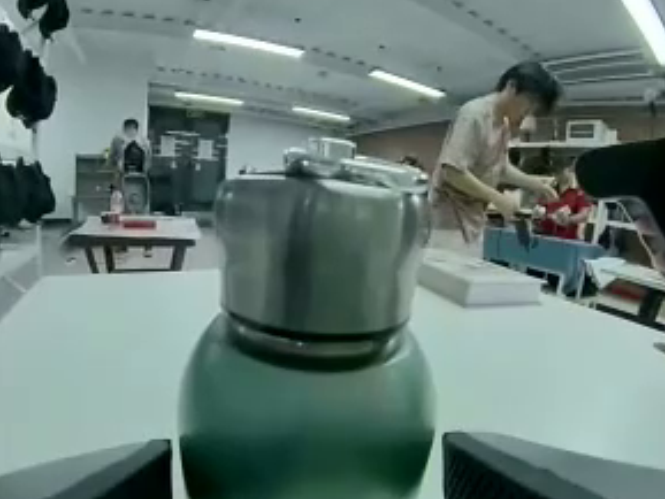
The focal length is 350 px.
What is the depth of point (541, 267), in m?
2.247
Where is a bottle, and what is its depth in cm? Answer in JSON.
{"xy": [304, 392], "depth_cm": 5.9}
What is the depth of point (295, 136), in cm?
507.4
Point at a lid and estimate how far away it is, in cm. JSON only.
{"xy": [320, 240], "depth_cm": 5.6}
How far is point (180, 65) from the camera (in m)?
4.360
